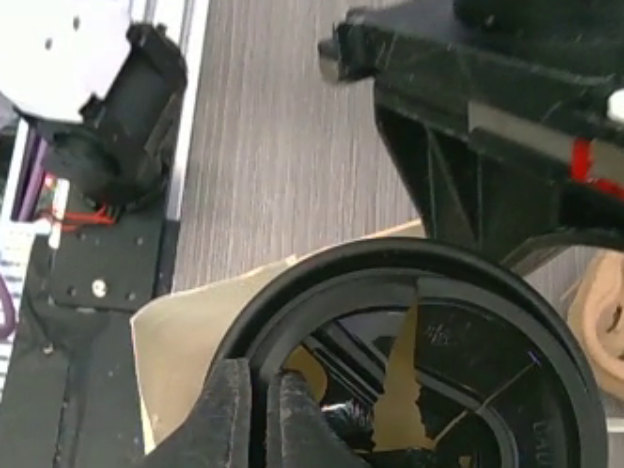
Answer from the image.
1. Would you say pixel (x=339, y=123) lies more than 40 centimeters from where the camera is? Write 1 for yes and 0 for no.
1
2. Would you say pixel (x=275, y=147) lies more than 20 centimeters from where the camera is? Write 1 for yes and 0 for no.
1
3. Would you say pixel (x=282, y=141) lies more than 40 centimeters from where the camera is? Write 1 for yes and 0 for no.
1
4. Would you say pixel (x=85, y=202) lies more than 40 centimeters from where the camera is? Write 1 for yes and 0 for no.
1
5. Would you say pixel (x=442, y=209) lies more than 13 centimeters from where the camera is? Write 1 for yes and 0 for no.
1
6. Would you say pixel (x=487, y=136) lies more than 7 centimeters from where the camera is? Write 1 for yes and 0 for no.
1
